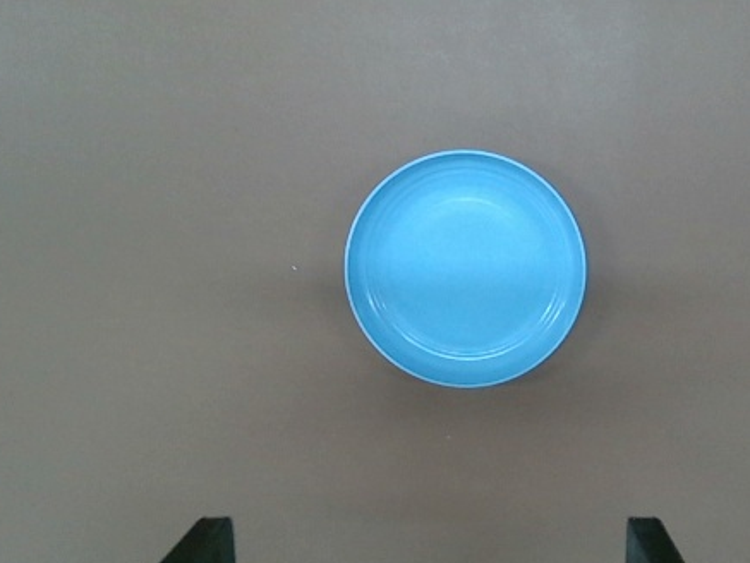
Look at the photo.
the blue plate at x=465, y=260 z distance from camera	559 mm
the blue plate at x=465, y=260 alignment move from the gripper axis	Right: 3 mm; up: 44 mm
